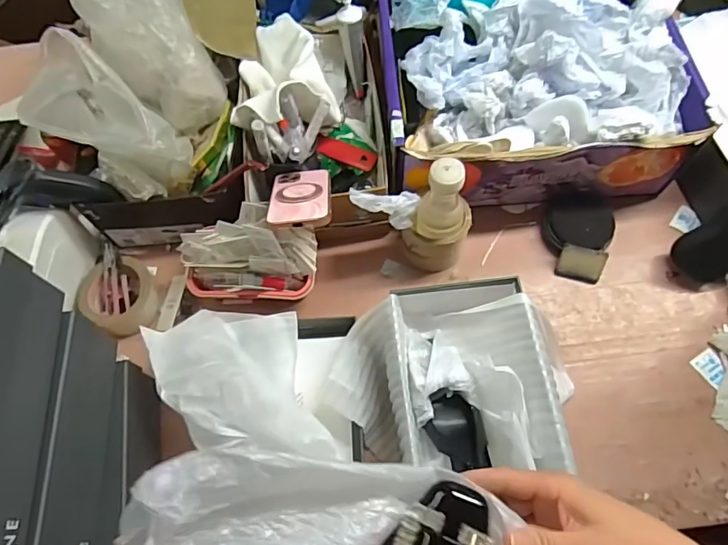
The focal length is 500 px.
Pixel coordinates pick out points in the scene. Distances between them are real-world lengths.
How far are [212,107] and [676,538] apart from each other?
0.67 meters

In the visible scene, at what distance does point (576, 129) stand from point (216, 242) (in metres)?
0.48

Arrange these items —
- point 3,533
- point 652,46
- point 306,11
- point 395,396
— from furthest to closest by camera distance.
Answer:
point 306,11
point 652,46
point 395,396
point 3,533

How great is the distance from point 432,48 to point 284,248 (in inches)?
12.33

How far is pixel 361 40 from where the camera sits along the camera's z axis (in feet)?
2.39

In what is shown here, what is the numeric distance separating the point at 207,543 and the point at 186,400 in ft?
0.79

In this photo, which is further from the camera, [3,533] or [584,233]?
[584,233]

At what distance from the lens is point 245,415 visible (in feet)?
1.78

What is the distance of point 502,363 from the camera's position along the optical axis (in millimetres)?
586

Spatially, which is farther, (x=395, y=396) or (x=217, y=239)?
(x=217, y=239)

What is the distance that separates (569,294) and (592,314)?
3.9 centimetres

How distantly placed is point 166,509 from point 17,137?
2.655 feet

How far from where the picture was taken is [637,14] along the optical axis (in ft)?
2.25

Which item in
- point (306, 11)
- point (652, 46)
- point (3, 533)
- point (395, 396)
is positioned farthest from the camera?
point (306, 11)

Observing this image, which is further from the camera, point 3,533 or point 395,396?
point 395,396

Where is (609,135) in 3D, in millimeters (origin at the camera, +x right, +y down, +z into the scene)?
(294, -164, 602)

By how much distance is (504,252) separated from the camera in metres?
0.71

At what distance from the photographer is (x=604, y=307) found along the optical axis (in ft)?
2.20

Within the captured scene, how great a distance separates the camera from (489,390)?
1.917 feet

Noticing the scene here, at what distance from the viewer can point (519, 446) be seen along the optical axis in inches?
20.11

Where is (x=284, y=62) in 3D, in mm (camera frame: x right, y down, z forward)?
(-113, -299, 717)

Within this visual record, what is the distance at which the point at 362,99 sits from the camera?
0.79 metres

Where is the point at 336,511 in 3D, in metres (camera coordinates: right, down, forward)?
(-0.019, 0.159, 0.336)
